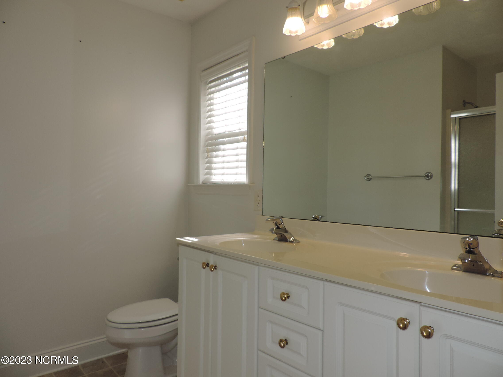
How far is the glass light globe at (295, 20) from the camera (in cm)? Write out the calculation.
Edges: (294, 0), (294, 35)
Actual span ≈ 18.1 cm
Span in the image = 35 - 0 = 35 px
Focal length ≈ 350 px
Depth = focal length * actual span / span in the image = 350 * 18.1 / 35 = 181.0 cm
